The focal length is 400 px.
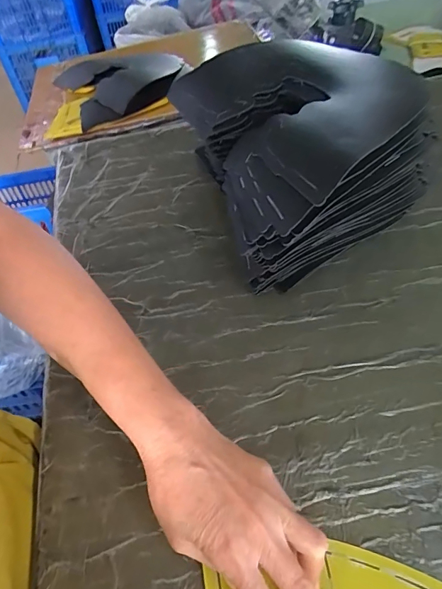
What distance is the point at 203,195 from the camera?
1.701ft

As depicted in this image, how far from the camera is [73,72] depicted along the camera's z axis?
788mm

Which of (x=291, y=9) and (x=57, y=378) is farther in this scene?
(x=291, y=9)

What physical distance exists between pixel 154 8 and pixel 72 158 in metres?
0.896

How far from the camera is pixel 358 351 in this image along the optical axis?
381 millimetres

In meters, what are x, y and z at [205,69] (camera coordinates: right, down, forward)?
(-0.019, -0.257, 0.474)

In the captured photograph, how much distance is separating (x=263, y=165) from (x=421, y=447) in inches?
10.46

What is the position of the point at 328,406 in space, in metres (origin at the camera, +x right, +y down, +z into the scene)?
(0.092, 0.098, 0.348)

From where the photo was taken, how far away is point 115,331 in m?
0.288

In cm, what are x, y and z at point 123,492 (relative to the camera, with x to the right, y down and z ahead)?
(-7.7, 15.7, 30.7)

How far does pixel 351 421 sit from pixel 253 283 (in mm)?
162

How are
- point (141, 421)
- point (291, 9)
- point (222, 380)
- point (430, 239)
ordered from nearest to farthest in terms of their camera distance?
point (141, 421), point (222, 380), point (430, 239), point (291, 9)

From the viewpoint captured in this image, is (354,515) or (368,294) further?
(368,294)

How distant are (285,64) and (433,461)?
15.91 inches

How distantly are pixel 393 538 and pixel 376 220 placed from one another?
11.30 inches

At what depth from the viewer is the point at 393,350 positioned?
37.9 centimetres

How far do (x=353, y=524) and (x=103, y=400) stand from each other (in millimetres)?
204

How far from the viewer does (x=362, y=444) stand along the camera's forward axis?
32.7 centimetres

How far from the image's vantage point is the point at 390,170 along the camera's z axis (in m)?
0.371

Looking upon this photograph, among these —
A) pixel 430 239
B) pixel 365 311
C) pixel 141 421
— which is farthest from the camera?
pixel 430 239

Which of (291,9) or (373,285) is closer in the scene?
(373,285)

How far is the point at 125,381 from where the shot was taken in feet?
0.874

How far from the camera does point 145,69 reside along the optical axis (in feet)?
2.450
